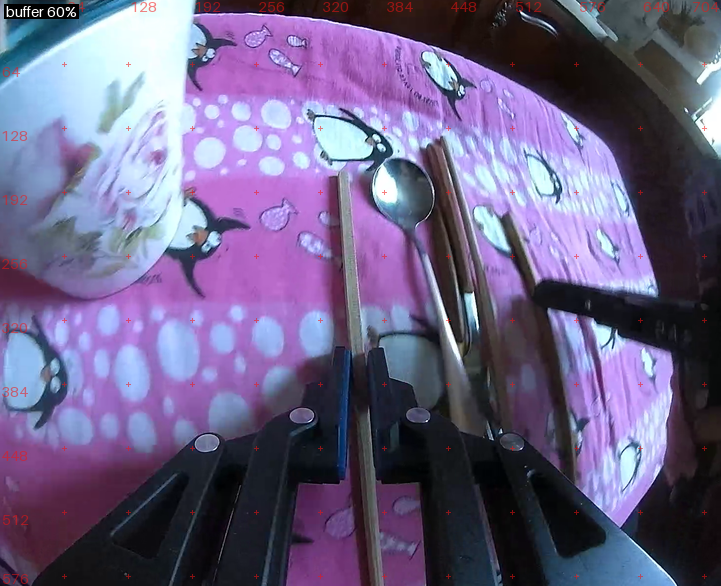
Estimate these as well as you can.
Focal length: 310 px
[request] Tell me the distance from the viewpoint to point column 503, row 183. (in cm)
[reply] Approx. 21.6 centimetres.
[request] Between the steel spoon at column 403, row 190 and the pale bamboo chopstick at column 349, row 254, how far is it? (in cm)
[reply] Approx. 5.6 centimetres.
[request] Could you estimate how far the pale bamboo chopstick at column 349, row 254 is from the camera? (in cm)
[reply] Approx. 14.5 centimetres.
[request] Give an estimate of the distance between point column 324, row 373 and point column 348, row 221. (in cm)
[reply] Approx. 7.7 centimetres.
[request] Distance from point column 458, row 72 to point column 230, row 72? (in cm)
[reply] Approx. 17.9 centimetres.
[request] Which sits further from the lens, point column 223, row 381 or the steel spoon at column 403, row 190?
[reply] The steel spoon at column 403, row 190.
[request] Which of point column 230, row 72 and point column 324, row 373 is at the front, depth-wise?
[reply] Point column 324, row 373.
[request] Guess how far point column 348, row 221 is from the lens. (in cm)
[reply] Approx. 15.3 centimetres.
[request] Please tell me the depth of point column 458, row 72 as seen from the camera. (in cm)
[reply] Approx. 19.7 centimetres.
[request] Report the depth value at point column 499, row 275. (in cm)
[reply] Approx. 17.6 centimetres.
